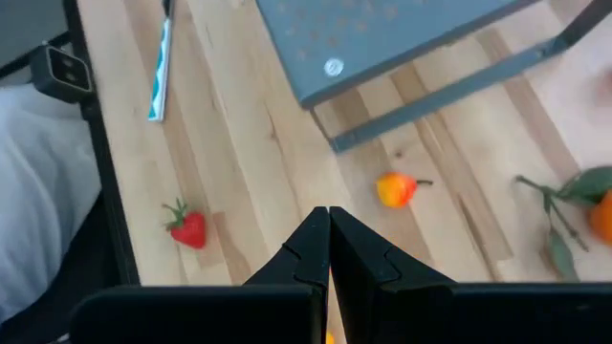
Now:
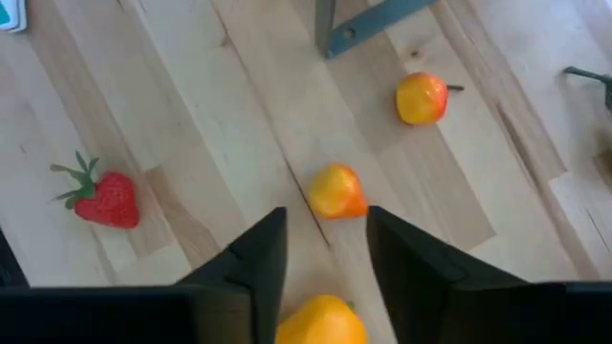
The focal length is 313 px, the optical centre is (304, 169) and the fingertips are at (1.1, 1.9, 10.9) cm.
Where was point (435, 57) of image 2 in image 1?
[414, 158]
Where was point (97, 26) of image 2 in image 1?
[199, 120]
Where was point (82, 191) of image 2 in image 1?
[176, 222]
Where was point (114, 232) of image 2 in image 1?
[189, 250]
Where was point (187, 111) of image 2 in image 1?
[243, 178]
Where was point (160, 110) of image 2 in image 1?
[227, 176]
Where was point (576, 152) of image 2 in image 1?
[522, 243]
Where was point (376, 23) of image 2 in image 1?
[373, 131]
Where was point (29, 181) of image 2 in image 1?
[149, 211]
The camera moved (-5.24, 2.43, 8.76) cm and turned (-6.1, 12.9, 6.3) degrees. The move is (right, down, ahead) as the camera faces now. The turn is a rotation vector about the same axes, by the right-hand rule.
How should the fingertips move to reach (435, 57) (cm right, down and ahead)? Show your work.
In image 1: (414, 158)
Lens distortion: small
Corrected for the turn = (414, 158) rotated by (6.1, -12.9, -6.3) degrees = (337, 118)
Disparity in x = 337 - 435 = -98 px
Pixels from centre = 337 - 304 = 33 px
Depth = (focal length × move right - pixels from centre × move ahead) / disparity = (313 × (-5.24) - 33 × 8.76) / (-98) = (-1640.12 - 289.08) / (-98) = -1929.2 / (-98) = 19.7 cm
Right of the camera = (x - centre x) × depth / focal length = (435 - 304) × 19.7 / 313 = 8.2 cm
Down from the camera = (y - centre y) × depth / focal length = (57 - 169) × 19.7 / 313 = -7.0 cm
Offset = (right, down, depth) - fingertips = (8.2, -7.0, 19.7) - (1.1, 1.9, 10.9) = (7.1, -8.9, 8.8) cm
Between the fingers? no
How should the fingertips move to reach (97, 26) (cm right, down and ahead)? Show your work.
In image 1: (199, 120)
Lens distortion: small
Corrected for the turn = (199, 120) rotated by (6.1, -12.9, -6.3) degrees = (101, 95)
Disparity in y = 95 - 26 = 69 px
Pixels from centre = 95 - 169 = -74 px
Depth = (focal length × move down - pixels from centre × move ahead) / disparity = (313 × 2.43 - (-74) × 8.76) / 69 = (760.59 - (-648.24)) / 69 = 1408.83 / 69 = 20.4 cm
Right of the camera ≈ -13.7 cm
Down from the camera ≈ -9.5 cm
Offset = (right, down, depth) - fingertips = (-13.7, -9.5, 20.4) - (1.1, 1.9, 10.9) = (-14.8, -11.4, 9.5) cm
Between the fingers? no
